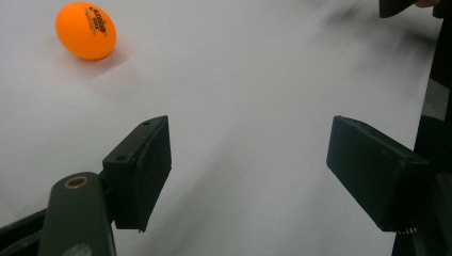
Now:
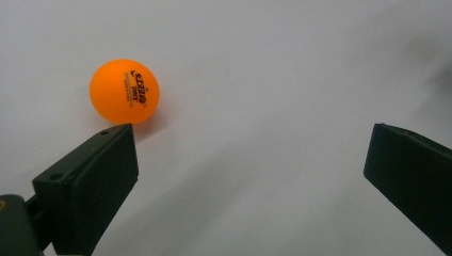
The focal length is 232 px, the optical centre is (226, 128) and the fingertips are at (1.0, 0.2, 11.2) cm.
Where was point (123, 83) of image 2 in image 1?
[85, 16]
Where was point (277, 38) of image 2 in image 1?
out of view
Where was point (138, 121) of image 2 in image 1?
[101, 51]
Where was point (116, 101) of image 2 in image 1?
[81, 31]
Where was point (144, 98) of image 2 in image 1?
[104, 28]
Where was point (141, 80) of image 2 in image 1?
[99, 14]
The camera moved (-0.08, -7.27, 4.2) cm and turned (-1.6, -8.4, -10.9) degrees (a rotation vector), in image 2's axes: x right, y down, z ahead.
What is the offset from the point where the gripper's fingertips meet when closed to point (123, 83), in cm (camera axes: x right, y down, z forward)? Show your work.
Same point in image 1: (85, 16)
Lens distortion: small
With the camera's turn undone = (85, 16) rotated by (1.6, 8.4, 10.9) degrees = (149, -5)
Shift in y = -5 - 83 = -88 px
Pixels from centre = -5 - 128 = -133 px
Depth = (focal length × move down - pixels from centre × move ahead) / shift = (232 × (-7.27) - (-133) × 4.2) / (-88) = (-1686.64 - (-558.6)) / (-88) = -1128.04 / (-88) = 12.8 cm
Right of the camera = (x - centre x) × depth / focal length = (123 - 226) × 12.8 / 232 = -5.7 cm
Down from the camera = (y - centre y) × depth / focal length = (83 - 128) × 12.8 / 232 = -2.5 cm
From the fingertips = (right, down, depth) - fingertips = (-5.7, -2.5, 12.8) - (1.0, 0.2, 11.2) = (-6.7, -2.7, 1.6) cm
Between the fingers? no
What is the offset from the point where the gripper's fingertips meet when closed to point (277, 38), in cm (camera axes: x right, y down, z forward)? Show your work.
Same point in image 1: out of view, so can't triangulate
Depth ≈ 22.0 cm
Right of the camera = (x - centre x) × depth / focal length = (277 - 226) × 22.0 / 232 = 4.8 cm
Down from the camera = (y - centre y) × depth / focal length = (38 - 128) × 22.0 / 232 = -8.5 cm
From the fingertips = (right, down, depth) - fingertips = (4.8, -8.5, 22.0) - (1.0, 0.2, 11.2) = (3.8, -8.7, 10.8) cm
Between the fingers? no
